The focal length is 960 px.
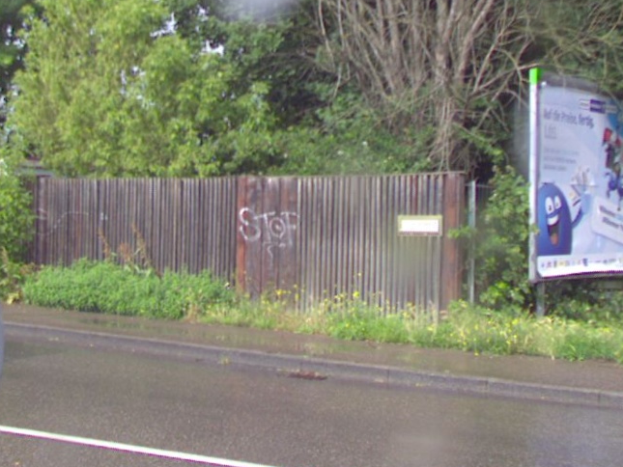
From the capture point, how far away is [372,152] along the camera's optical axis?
15866 mm

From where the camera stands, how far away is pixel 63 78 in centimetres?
2007

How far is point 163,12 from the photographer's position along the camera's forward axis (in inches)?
668

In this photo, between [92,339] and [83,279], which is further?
[83,279]

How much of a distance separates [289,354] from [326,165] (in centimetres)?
264

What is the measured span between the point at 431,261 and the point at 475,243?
0.58 m

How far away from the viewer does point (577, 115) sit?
13.6 metres

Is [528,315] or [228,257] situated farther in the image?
[228,257]

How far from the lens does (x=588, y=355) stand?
11073mm

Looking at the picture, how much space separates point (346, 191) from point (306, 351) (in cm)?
218

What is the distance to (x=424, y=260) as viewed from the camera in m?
12.6

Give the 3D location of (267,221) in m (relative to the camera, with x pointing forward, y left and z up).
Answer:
(13.70, 0.65, 0.16)

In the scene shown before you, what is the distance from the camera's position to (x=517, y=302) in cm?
1272

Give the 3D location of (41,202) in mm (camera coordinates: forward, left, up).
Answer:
(15834, 4569, 508)

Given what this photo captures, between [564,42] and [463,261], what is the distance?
297 cm

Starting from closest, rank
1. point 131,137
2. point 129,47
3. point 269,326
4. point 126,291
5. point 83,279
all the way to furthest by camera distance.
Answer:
point 269,326 → point 126,291 → point 83,279 → point 131,137 → point 129,47

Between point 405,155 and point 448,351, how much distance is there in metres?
3.29

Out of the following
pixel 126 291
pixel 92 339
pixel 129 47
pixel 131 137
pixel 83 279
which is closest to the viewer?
pixel 92 339

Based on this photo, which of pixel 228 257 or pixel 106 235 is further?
pixel 106 235

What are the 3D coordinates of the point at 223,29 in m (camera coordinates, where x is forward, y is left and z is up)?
(17.43, 1.62, 3.63)

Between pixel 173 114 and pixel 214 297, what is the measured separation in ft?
13.3

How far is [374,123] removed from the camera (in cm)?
1374

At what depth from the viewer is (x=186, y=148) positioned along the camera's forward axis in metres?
15.2
